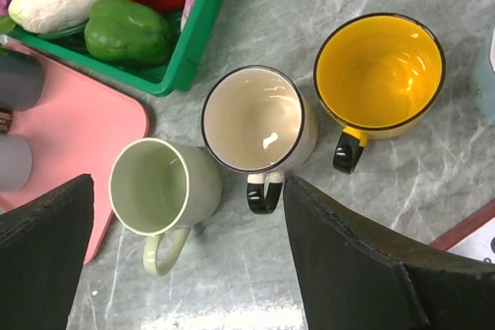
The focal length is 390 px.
**Question:** If a strip of tape covers one side edge of the picture far enough to hide the light blue mug near <490, 79> but not the yellow mug near <381, 64>, which edge is it on: right or left?
**Answer:** right

**Question:** Does a tool sliding straight from the yellow mug near <381, 64> to the light blue mug near <490, 79> move toward the image's right edge?
**Answer:** yes

**Question:** Was the camera aimed too far left to have the pink tray near <82, 123> centred?
**Answer:** no

**Question:** In a camera coordinate system whose z axis points into the scene, would the yellow mug near <381, 64> sit at a higher z than the light blue mug near <490, 79>?
**Answer:** yes

**Question:** If the camera fired its flash, would the light blue mug near <490, 79> catch more of that light than the yellow mug near <381, 64>?
**Answer:** yes

